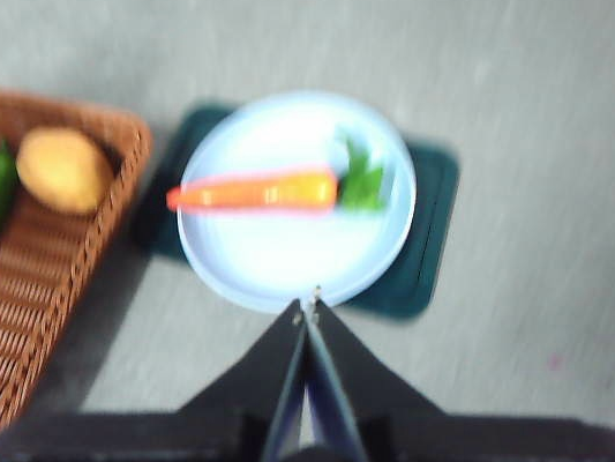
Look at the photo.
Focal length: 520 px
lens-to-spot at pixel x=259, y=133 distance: 0.473 m
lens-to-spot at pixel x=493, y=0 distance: 0.539 m
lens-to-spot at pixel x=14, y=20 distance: 0.621 m
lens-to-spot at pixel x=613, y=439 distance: 0.056 m
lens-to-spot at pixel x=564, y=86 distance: 0.482 m
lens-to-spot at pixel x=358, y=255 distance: 0.427 m
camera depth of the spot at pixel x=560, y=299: 0.399 m
